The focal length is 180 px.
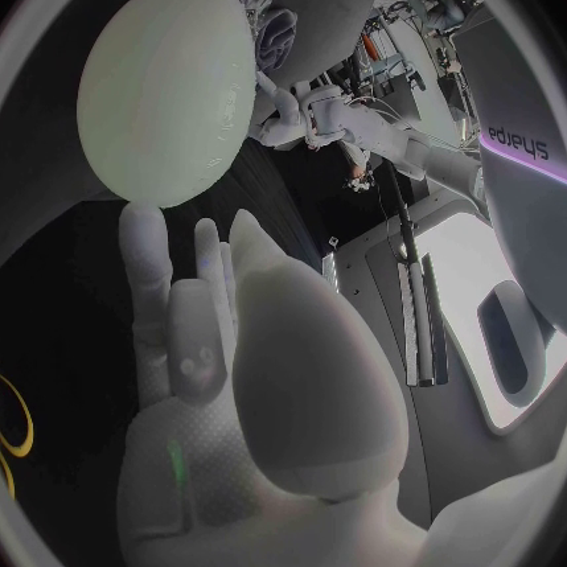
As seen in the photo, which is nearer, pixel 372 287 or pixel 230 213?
pixel 230 213

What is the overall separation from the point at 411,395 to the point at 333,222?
7.505 feet

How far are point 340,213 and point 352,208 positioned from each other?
203 millimetres

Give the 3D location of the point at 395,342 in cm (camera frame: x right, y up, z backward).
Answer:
(100.4, -41.8, -138.3)

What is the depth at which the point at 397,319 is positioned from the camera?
1508 millimetres

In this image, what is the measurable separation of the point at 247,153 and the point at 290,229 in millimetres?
853

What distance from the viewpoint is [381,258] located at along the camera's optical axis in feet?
7.017

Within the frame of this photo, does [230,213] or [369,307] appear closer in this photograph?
[230,213]

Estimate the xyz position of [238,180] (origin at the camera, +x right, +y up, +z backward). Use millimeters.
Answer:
(-366, 689, -1362)

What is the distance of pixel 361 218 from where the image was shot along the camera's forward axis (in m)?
2.659

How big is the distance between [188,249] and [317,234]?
2491 millimetres

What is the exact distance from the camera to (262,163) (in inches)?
80.90

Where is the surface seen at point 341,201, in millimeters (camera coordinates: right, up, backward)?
(918, 1026, -2618)

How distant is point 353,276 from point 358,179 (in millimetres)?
1012

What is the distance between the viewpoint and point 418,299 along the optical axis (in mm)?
505

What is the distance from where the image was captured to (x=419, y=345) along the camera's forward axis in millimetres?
456

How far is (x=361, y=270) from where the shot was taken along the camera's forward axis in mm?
2260

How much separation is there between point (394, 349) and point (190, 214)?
1711 mm

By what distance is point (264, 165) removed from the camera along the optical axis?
2.109 metres

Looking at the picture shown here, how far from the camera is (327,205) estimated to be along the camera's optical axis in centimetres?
270.3
